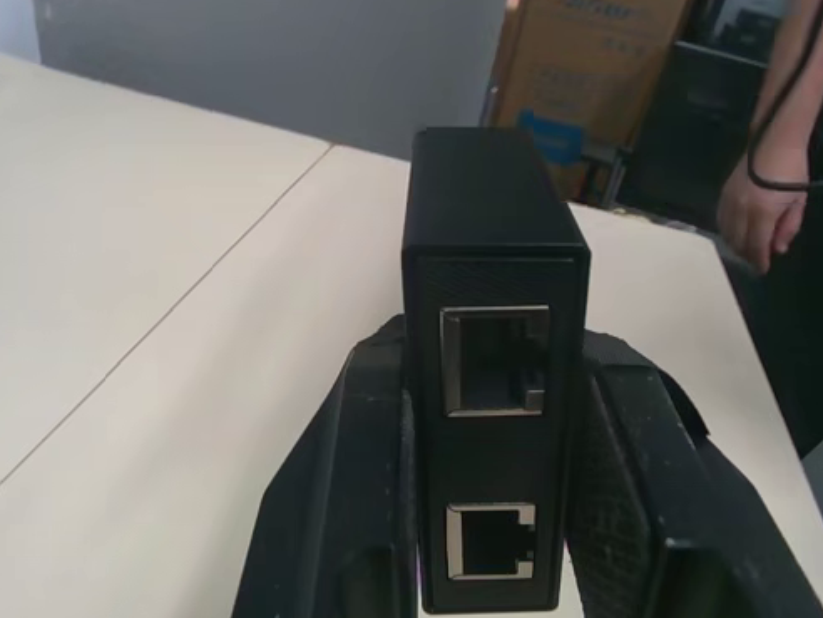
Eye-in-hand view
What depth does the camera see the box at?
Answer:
7 centimetres
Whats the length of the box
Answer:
7 centimetres
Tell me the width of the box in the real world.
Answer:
2 centimetres
